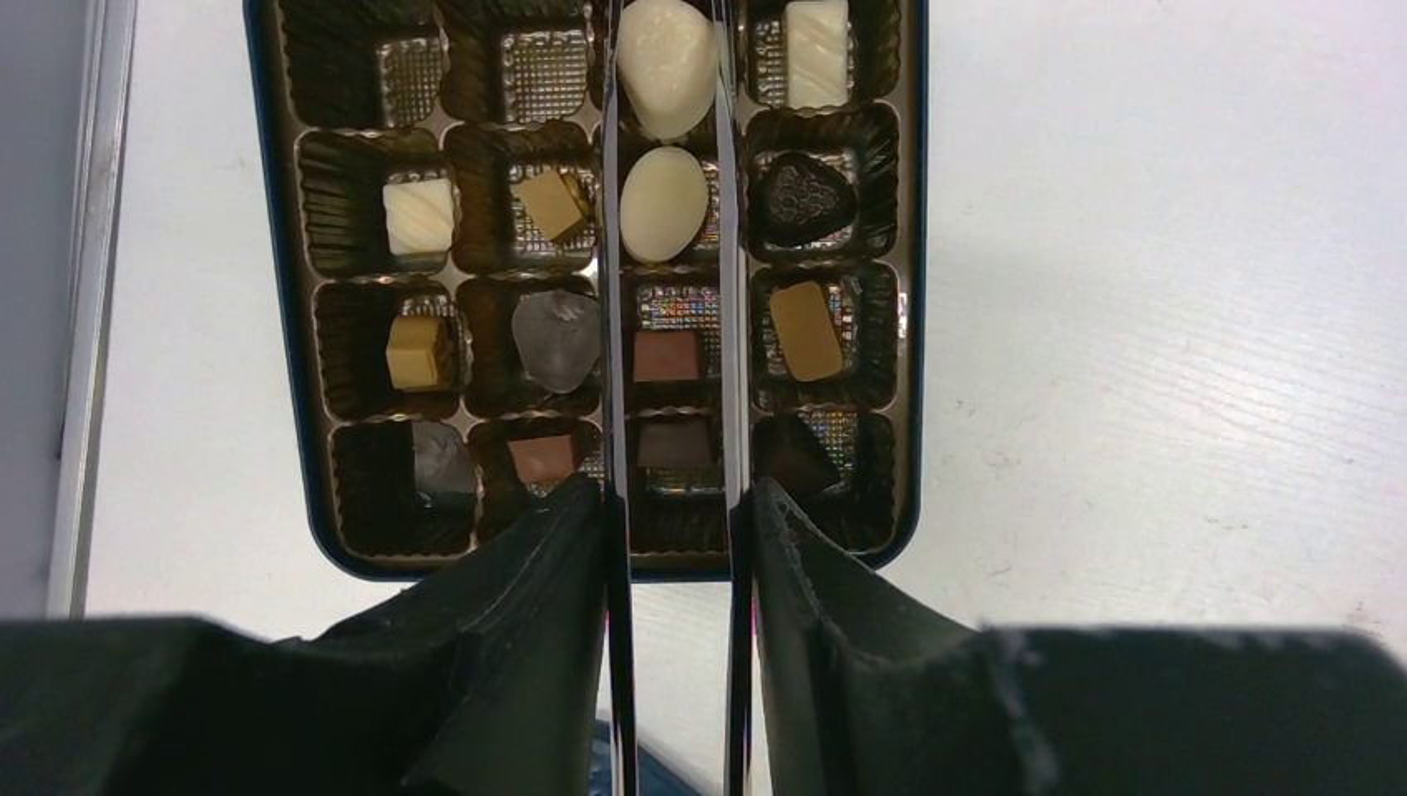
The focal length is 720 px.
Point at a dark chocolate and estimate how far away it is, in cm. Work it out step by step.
Position in the image: (803, 194)
Endpoints: (780, 154), (819, 237)
Apparent size = √((819 - 780)² + (237 - 154)²) = 92 px
Real size ≈ 2.9 cm
Depth = focal length · real size / apparent size = 720 · 2.9 / 92 = 22.7 cm
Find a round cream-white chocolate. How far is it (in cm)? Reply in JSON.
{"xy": [666, 186], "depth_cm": 22.8}
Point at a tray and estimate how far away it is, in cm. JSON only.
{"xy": [412, 90], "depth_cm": 23.4}
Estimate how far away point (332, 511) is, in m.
0.217
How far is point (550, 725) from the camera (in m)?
0.096
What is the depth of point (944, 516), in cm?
26.4
